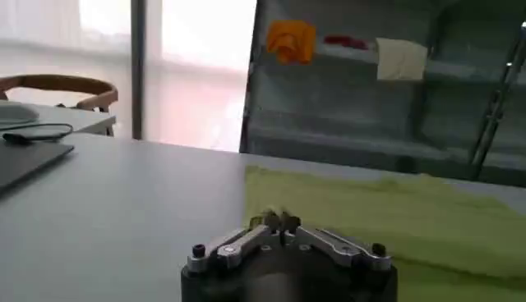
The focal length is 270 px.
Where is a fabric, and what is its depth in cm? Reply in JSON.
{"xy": [291, 37], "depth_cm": 102.1}
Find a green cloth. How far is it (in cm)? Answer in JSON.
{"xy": [449, 232], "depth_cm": 39.3}
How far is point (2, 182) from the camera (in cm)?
32.8
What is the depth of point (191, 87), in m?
1.659
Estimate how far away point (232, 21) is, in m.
1.537
